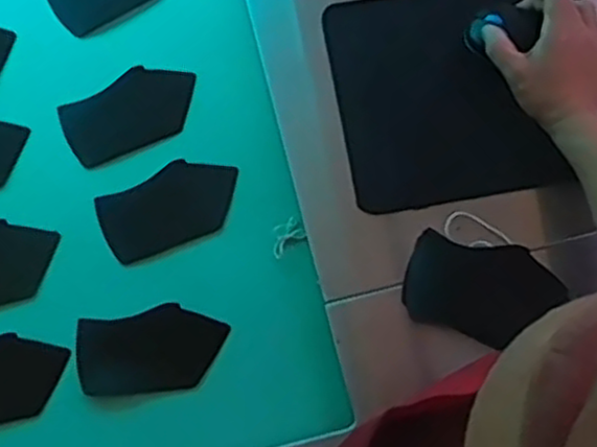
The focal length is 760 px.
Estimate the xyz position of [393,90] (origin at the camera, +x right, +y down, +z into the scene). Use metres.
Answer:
(0.088, -0.124, 0.704)

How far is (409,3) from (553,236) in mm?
259

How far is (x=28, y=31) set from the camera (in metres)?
0.77

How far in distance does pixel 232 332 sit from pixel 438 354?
183mm

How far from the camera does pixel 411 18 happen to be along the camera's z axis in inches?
28.41

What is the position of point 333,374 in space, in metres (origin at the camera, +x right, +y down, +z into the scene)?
(0.030, 0.130, 0.654)

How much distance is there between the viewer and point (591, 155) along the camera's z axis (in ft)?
2.02

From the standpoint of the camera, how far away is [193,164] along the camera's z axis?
0.73 metres

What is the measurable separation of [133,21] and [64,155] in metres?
0.15

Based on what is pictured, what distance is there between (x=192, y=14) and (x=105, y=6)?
9.2cm

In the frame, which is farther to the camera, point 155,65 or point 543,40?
point 155,65

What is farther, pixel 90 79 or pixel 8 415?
pixel 90 79

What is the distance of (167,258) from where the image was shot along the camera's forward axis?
710mm

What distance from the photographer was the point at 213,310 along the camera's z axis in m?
0.69

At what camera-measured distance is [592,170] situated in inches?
24.15

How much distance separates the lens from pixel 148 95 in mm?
746

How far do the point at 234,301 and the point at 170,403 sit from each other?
105 mm

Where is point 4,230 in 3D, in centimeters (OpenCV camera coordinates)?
(-27.3, 0.6, 71.6)

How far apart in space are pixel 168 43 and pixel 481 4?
0.30 meters

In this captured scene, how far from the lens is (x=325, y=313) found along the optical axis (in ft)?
2.19
